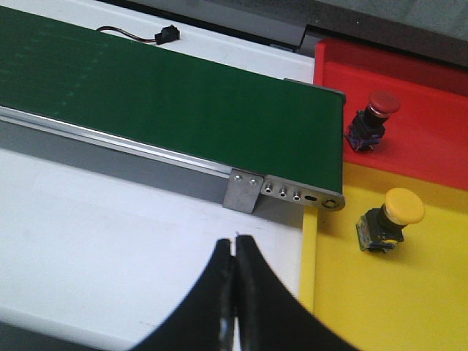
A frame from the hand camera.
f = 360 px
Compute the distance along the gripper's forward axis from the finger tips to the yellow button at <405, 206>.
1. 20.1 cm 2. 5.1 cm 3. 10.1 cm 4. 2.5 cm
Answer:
1.
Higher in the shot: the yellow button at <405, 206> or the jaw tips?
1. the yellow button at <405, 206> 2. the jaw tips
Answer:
1.
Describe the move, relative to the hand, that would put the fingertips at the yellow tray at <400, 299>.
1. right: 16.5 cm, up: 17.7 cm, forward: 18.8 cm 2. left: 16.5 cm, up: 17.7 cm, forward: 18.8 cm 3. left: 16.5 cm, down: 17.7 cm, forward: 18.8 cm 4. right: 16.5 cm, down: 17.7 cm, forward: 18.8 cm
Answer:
4.
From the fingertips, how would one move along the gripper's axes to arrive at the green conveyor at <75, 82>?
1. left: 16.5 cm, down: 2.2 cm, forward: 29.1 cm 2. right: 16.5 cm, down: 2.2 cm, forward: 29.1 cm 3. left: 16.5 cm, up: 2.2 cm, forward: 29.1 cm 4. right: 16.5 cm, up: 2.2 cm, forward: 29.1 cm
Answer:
3.
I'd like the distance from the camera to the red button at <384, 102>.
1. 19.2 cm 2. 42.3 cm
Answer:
2.
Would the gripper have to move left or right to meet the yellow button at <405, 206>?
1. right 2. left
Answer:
1.
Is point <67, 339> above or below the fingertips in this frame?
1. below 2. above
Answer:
1.
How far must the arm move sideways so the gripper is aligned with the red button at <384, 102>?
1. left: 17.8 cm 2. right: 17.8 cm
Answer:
2.
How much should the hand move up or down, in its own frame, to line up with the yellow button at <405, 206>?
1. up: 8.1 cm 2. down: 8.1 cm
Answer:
2.
